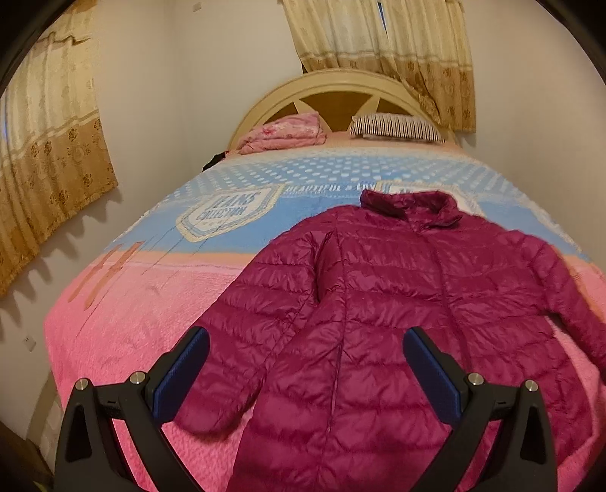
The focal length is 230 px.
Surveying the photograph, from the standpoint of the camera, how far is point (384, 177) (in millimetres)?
728

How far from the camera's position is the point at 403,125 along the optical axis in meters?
1.250

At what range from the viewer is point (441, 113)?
1297mm

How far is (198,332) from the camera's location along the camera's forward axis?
0.321 ft

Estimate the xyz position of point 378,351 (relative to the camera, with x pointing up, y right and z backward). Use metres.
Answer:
(-0.098, 0.079, -0.228)

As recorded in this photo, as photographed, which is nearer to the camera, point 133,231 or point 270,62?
point 133,231

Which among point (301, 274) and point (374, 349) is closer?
point (374, 349)

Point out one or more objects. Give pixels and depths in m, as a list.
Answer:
- striped pillow (393, 127): 1.267 m
- cream headboard (333, 81): 1.385 m
- magenta quilted puffer jacket (397, 303): 0.270 m
- folded pink cloth (288, 133): 1.320 m

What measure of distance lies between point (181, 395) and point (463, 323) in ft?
1.015

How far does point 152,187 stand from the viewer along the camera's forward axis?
5.211 ft

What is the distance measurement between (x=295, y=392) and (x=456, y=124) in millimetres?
2036

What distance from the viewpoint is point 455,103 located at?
1.208 meters

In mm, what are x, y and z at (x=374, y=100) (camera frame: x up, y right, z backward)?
(1222, 531, -1411)

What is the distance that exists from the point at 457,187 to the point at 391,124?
0.906 m

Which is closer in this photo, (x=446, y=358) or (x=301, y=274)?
(x=446, y=358)

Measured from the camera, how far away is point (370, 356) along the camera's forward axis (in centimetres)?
22.7

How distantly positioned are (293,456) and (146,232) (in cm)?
75.1

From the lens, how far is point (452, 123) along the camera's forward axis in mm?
1323
